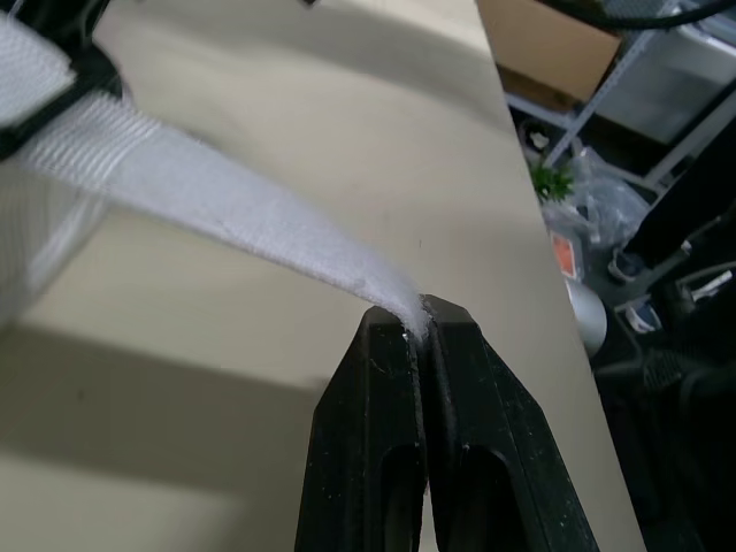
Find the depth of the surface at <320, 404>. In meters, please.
It's about 0.068 meters away.

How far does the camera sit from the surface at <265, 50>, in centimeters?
The surface at <265, 50> sits about 19.5 centimeters away.

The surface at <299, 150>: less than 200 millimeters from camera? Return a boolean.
True

